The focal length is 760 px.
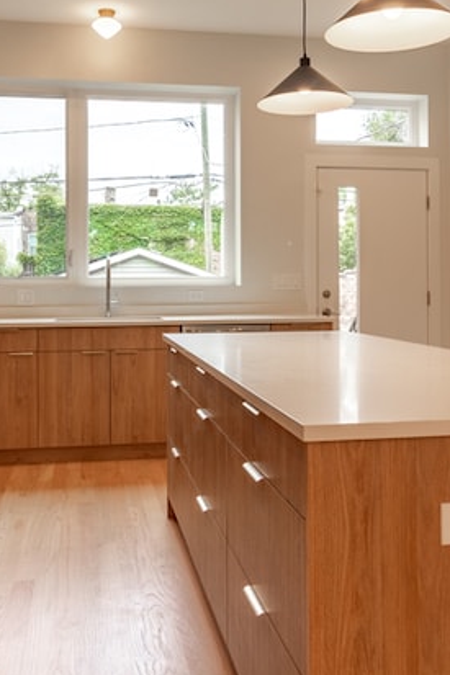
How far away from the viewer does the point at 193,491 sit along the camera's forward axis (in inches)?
115

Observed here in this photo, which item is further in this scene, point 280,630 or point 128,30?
point 128,30

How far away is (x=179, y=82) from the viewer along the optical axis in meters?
5.31

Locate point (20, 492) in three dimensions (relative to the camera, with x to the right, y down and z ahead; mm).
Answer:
(-1097, 811, 4194)

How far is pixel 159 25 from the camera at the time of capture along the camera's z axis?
5161 mm

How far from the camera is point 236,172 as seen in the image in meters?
5.57

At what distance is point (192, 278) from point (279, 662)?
4.09 meters

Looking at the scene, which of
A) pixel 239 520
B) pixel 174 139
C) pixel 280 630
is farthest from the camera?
pixel 174 139

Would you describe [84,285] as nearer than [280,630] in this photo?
No

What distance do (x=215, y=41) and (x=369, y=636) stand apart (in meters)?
4.76

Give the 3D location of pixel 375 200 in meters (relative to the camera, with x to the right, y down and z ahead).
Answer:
(1.12, -1.05, 5.65)

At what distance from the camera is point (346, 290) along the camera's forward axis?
5.68 meters

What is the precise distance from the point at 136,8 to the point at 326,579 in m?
4.37

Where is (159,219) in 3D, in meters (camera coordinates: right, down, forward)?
(-0.48, -0.88, 5.54)

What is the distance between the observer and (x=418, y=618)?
1.45 meters

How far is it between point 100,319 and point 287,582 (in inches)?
143

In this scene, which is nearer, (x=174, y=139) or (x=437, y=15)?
(x=437, y=15)

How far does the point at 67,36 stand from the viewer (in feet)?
16.9

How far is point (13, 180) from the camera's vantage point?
5.34 metres

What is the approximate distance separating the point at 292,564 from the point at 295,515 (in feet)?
0.34

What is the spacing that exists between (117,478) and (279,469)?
119 inches

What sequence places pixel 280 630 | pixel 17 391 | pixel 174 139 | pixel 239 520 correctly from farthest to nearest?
pixel 174 139 > pixel 17 391 > pixel 239 520 > pixel 280 630

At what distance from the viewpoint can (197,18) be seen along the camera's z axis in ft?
16.5
